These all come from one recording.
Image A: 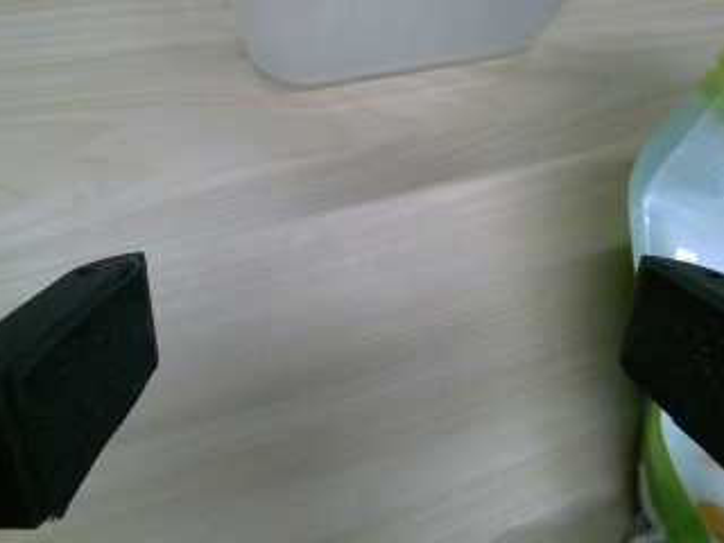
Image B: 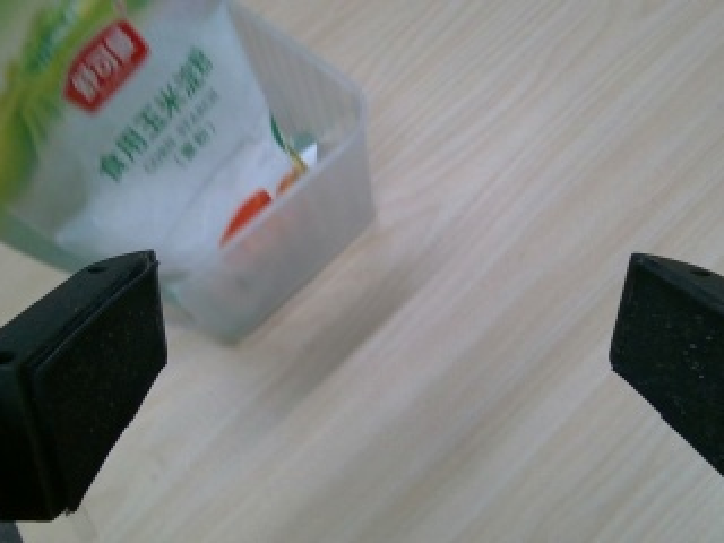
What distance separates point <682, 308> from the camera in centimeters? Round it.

Around 8 centimeters

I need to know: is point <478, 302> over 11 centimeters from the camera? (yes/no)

Yes

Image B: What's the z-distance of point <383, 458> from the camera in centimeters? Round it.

Around 25 centimeters

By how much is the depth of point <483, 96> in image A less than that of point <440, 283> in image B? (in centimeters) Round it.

7 centimeters

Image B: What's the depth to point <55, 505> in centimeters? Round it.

Around 7 centimeters

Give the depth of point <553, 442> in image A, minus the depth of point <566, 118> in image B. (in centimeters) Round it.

-15 centimeters

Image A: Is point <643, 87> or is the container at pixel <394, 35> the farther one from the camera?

Point <643, 87>

